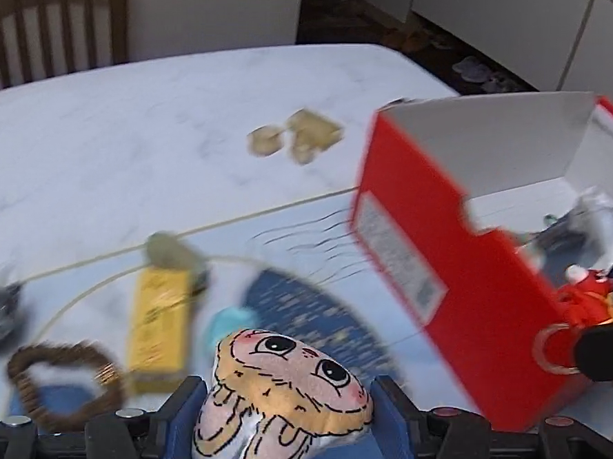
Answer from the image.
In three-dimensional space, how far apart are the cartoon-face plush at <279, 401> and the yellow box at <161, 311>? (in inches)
Roughly 7.2 inches.
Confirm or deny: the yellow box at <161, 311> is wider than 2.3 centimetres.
Yes.
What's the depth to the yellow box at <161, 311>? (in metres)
Roughly 0.294 metres.
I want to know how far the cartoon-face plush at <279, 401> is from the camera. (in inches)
Roughly 5.0 inches.
